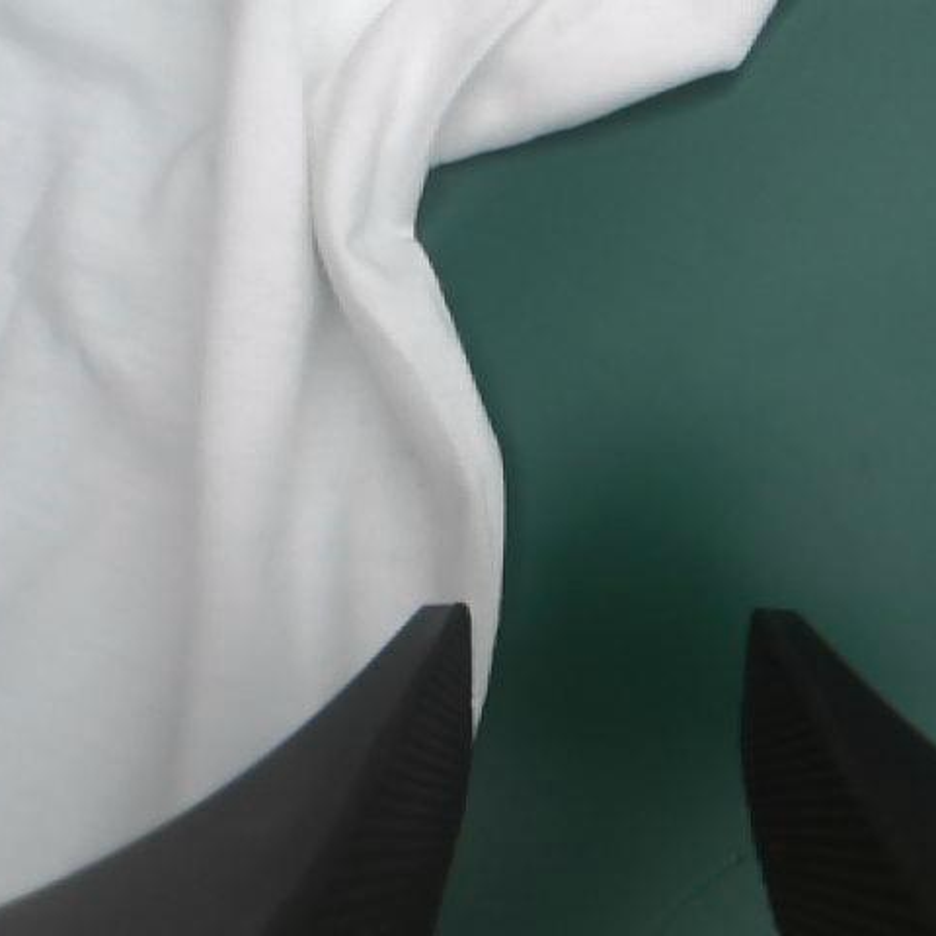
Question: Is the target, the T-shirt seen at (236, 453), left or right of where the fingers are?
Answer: Left, I think.

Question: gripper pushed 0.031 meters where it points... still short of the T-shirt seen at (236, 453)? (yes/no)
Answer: yes

